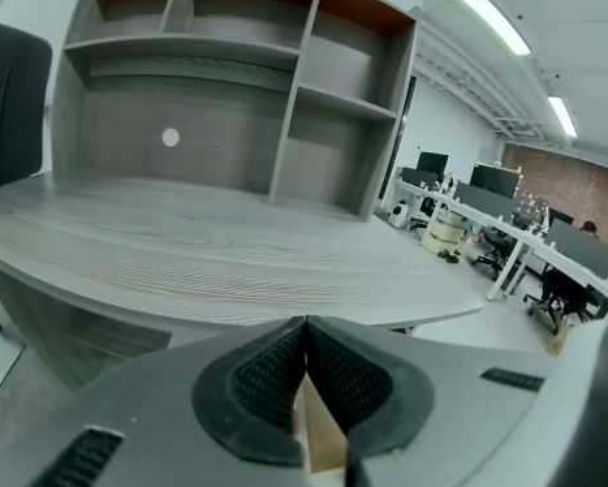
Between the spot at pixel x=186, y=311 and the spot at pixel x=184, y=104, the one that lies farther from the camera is the spot at pixel x=184, y=104.
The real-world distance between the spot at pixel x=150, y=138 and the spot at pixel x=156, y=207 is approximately two hundred ninety-seven millimetres.
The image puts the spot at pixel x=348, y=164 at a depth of five hundred thirty-nine millimetres.
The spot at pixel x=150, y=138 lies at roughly four hundred six millimetres from the camera.
